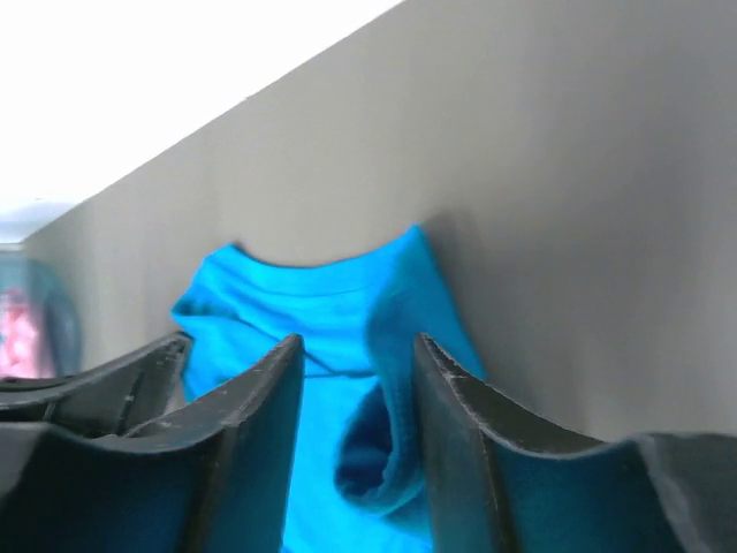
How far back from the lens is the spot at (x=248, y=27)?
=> It's 20cm away.
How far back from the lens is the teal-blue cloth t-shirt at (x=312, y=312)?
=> It's 22cm away.
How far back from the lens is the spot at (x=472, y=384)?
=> It's 10cm away.
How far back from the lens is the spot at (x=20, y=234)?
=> It's 60cm away.
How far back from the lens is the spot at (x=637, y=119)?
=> It's 13cm away.
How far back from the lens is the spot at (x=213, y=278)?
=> It's 28cm away.
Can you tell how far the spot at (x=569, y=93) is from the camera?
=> Approximately 14cm.
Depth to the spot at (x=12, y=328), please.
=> Around 55cm.
